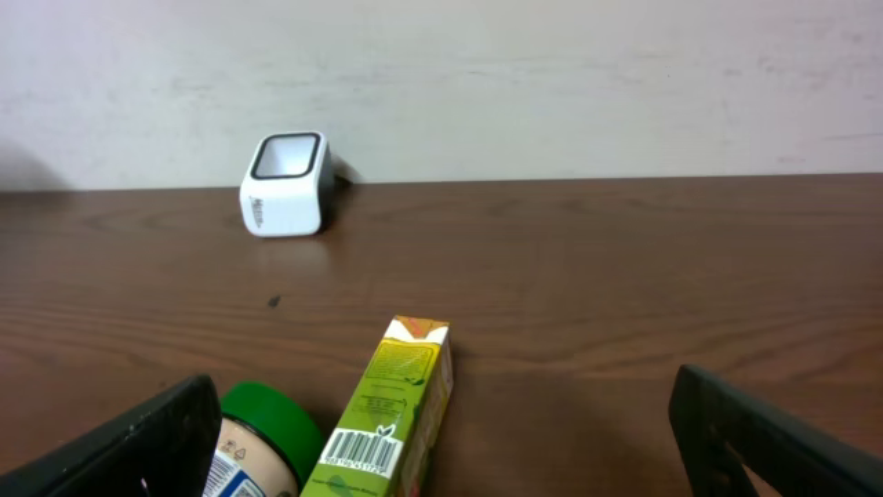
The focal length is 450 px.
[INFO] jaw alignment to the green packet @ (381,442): 26 millimetres to the left; 98 millimetres down
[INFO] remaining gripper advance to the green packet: 79 millimetres
